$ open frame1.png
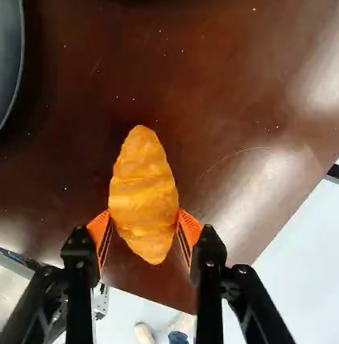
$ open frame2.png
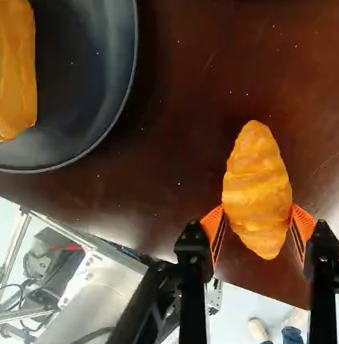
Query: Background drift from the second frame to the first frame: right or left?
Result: Left.
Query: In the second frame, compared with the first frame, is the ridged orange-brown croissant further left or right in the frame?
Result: Right.
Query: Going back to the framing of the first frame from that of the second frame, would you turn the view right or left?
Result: Right.
